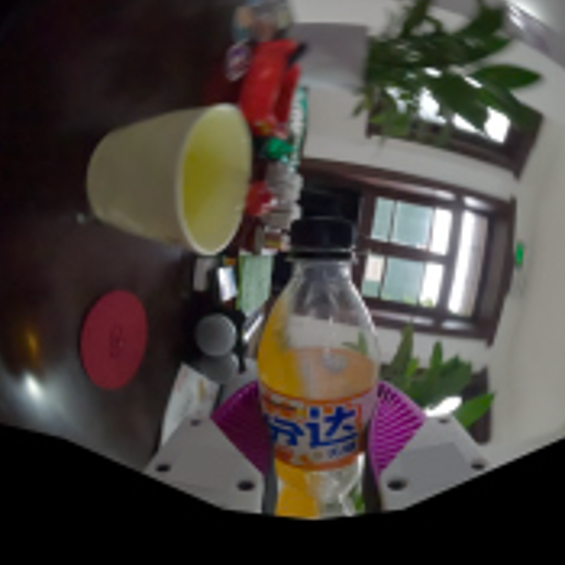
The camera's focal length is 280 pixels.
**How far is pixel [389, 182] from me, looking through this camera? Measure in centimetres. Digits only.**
289.4

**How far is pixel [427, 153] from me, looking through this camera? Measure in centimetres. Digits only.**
262.7

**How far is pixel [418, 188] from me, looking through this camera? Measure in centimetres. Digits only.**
281.6

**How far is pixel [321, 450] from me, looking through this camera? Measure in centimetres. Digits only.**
10.1

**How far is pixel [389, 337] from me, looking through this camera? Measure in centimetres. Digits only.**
296.0

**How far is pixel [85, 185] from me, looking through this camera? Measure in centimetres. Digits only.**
12.0

